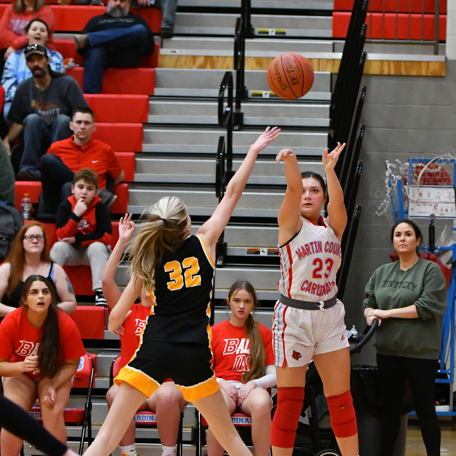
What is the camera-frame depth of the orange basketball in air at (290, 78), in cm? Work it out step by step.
Edge pixels: (266, 76), (314, 76)
Actual size parallel to the image plane ≈ 29.5 cm
Size in pixels = 314 - 266 = 48 px
Focal length ≈ 1600 px
Distance from the camera = focal length · actual size / size in pixels = 1600 · 29.5 / 48 = 983.3 cm
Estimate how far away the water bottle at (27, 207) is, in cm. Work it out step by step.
Edge pixels: (26, 192), (26, 221)
Actual size parallel to the image plane ≈ 23.6 cm
Size in pixels = 221 - 192 = 29 px
Distance from the camera = focal length · actual size / size in pixels = 1600 · 23.6 / 29 = 1302.1 cm
